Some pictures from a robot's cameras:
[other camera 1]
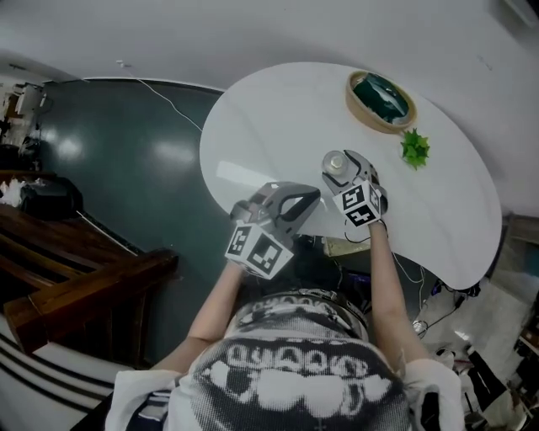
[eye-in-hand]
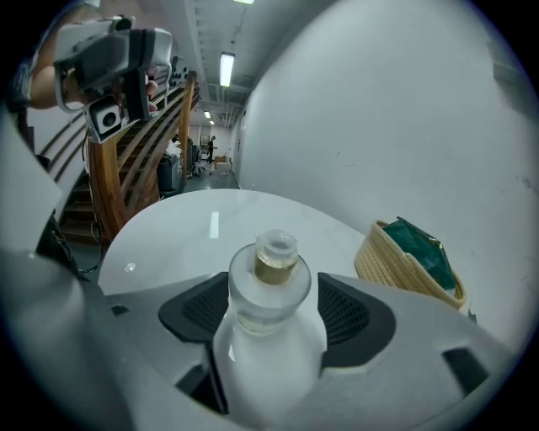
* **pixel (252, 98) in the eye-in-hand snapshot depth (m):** 1.980
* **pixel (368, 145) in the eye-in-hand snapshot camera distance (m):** 0.313
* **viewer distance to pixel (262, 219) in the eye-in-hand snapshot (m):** 0.308
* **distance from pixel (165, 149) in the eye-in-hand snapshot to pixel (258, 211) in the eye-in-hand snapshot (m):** 2.216
